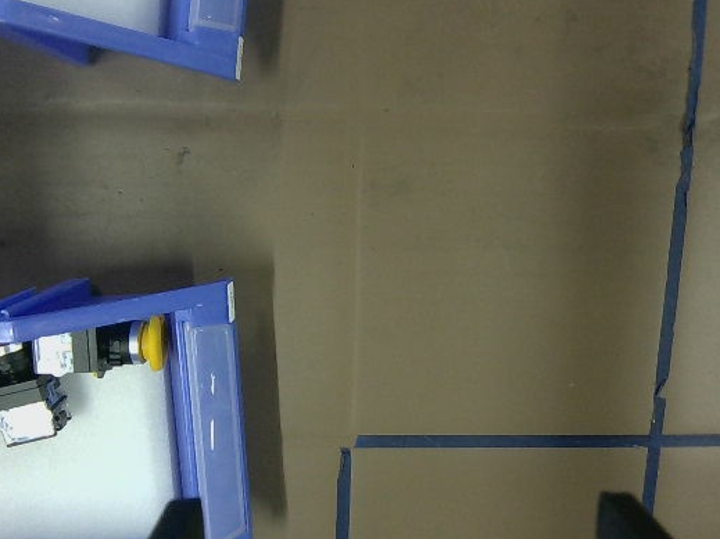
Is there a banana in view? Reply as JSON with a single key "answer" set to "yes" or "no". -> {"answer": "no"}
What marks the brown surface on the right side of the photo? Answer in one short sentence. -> Strips of dark blue tape form crossing lines on it.
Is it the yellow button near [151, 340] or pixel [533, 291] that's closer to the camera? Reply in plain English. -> The yellow button near [151, 340], it seems.
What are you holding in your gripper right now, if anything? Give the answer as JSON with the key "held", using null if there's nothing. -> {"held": null}
